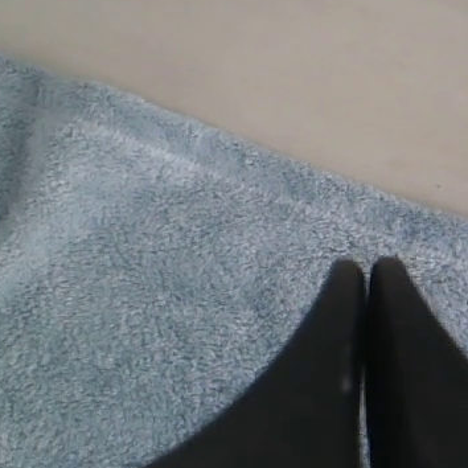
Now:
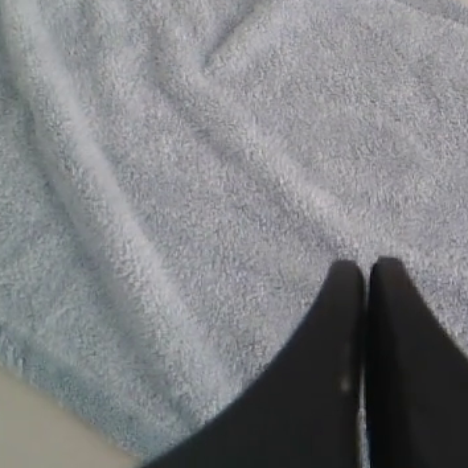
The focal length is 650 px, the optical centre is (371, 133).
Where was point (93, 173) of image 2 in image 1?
out of view
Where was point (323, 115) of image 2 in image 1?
[108, 394]
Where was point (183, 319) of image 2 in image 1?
out of view
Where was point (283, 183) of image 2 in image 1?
out of view
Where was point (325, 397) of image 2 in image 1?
on the gripper
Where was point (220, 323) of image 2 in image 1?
out of view
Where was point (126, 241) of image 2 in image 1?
out of view
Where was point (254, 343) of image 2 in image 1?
out of view
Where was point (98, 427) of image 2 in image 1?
out of view
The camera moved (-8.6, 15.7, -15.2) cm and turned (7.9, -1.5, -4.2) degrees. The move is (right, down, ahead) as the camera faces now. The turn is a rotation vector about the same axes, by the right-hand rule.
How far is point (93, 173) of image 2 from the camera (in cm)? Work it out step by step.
Same point in image 1: out of view, so can't triangulate
Depth ~ 40.3 cm
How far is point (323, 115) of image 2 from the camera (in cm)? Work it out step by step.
Same point in image 1: (108, 394)
Lens distortion: small
Corrected for the turn = (108, 394) rotated by (-7.9, 1.5, 4.2) degrees = (88, 480)
Parallax in y = 480 - 115 = 365 px
Pixels from centre = 480 - 133 = 347 px
Depth = (focal length * move down - pixels from centre * move ahead) / parallax = (650 * 15.7 - 347 * (-15.2)) / 365 = (10205 - (-5274.4)) / 365 = 15479.4 / 365 = 42.4 cm
